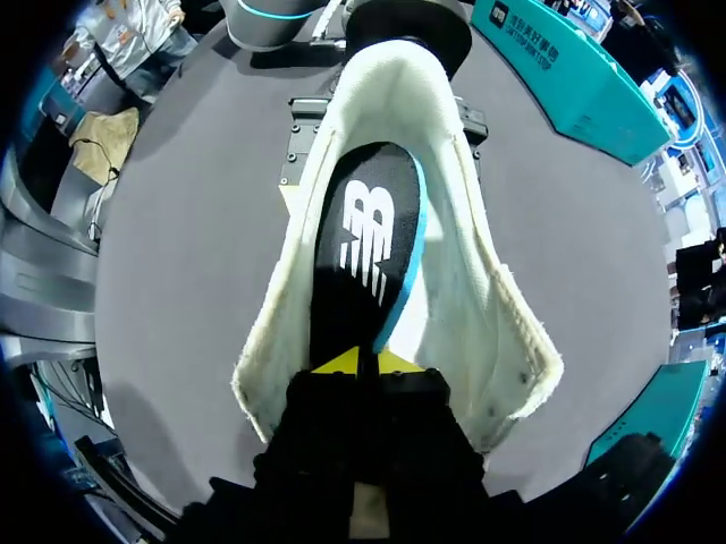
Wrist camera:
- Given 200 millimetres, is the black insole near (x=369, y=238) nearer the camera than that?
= yes
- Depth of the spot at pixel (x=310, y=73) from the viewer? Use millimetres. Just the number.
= 216
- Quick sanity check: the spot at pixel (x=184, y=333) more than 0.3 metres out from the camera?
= no
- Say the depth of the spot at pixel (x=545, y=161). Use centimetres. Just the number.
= 19.7
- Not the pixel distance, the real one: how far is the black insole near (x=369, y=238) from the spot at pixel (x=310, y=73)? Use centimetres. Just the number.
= 25.2
